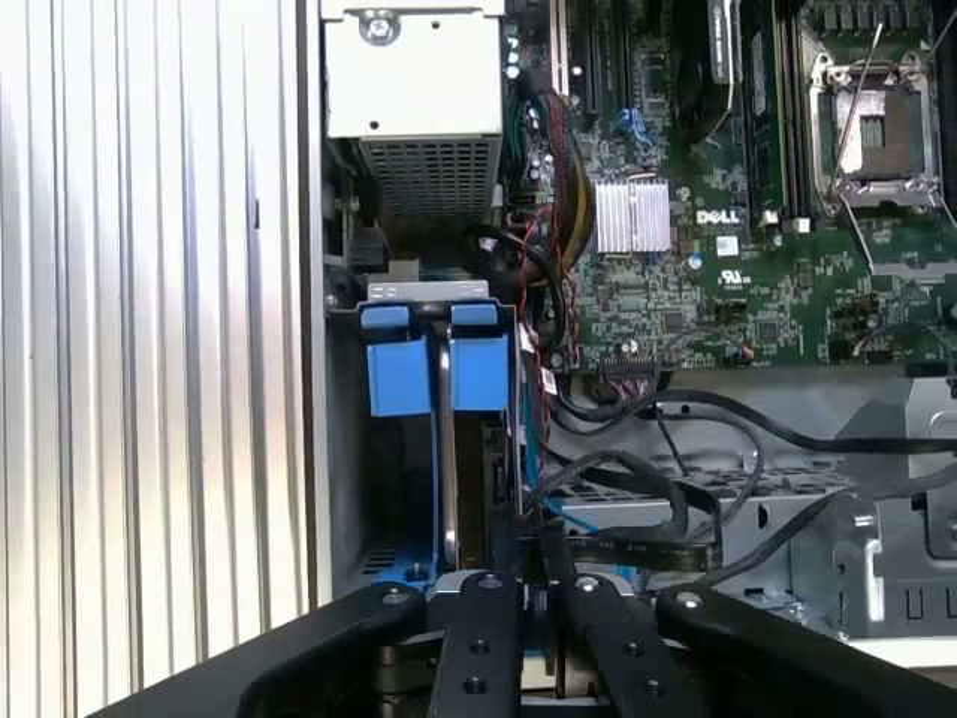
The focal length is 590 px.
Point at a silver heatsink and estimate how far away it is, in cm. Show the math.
Pixel: (633, 217)
Opposite edges: (633, 180), (633, 252)
Apparent size = 252 - 180 = 72 px
True size ~ 4.3 cm
Distance from the camera = focal length * true size / apparent size = 590 * 4.3 / 72 = 35.2 cm
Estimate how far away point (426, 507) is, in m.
0.345
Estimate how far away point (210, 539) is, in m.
0.362
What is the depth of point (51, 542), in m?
0.357
